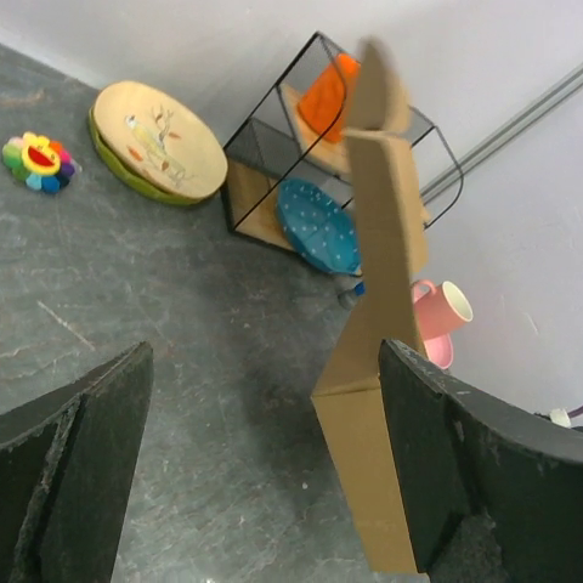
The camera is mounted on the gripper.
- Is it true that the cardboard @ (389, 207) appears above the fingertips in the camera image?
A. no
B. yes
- B.
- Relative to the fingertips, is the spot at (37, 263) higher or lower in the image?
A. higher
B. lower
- A.
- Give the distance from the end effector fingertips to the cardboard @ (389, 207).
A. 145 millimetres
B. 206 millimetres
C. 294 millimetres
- B.
